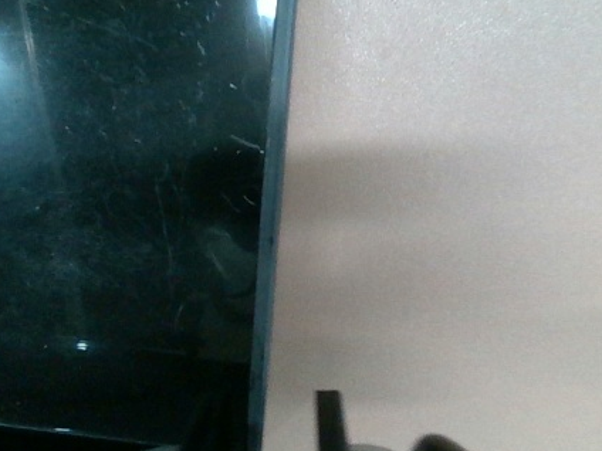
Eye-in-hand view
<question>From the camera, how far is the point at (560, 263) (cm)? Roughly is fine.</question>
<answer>22 cm.</answer>
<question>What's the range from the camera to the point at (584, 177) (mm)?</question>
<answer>210 mm.</answer>
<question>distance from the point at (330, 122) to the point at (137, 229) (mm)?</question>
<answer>90 mm.</answer>
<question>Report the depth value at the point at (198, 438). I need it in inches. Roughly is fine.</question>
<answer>5 in.</answer>
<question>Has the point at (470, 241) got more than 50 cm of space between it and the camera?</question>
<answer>Nope.</answer>
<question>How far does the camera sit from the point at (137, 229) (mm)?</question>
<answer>227 mm.</answer>
